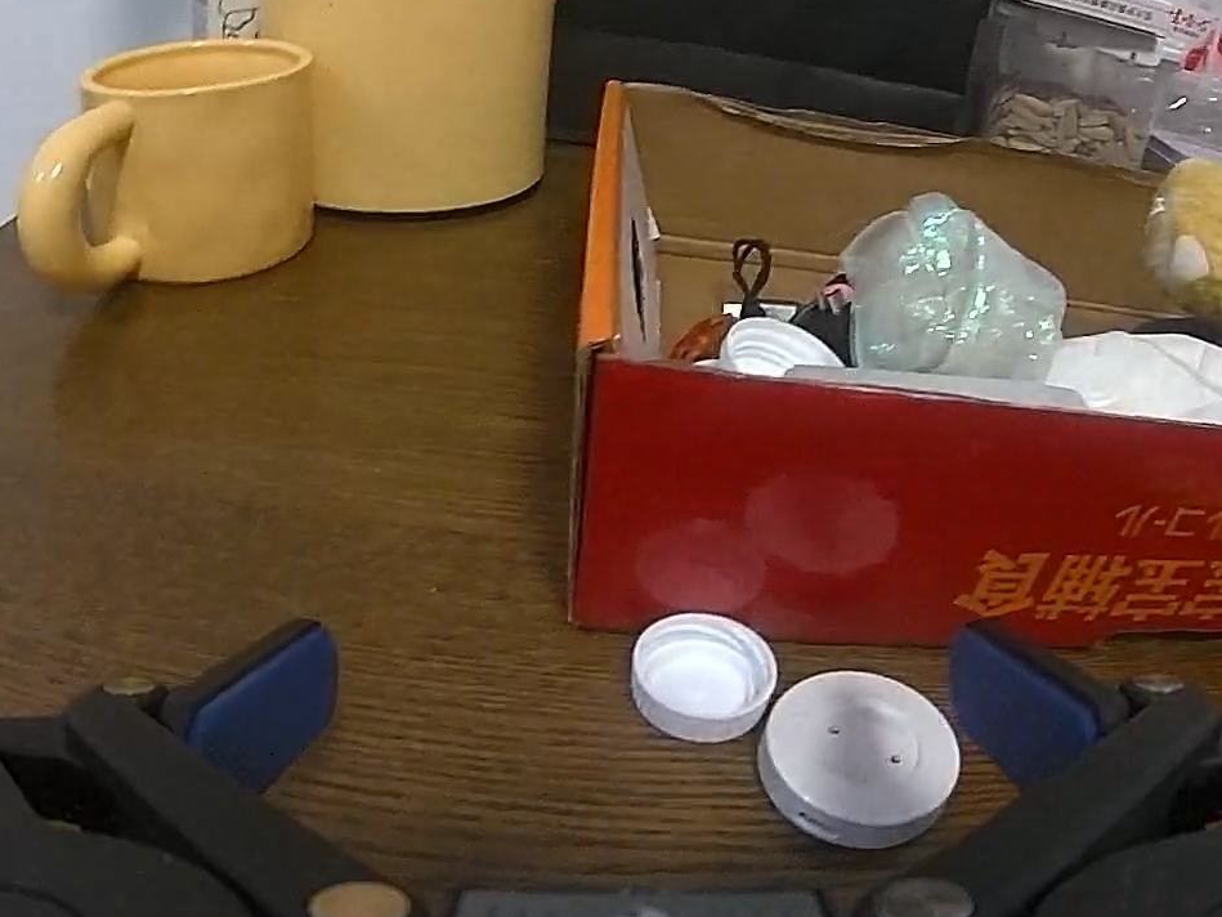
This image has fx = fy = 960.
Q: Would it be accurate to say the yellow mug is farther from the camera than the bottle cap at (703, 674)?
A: Yes
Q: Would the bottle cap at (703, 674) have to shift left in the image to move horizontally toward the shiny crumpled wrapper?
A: No
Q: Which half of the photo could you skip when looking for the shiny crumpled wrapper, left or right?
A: Left
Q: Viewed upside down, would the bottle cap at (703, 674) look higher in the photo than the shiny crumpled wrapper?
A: Yes
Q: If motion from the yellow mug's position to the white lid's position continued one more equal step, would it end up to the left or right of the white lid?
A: Right
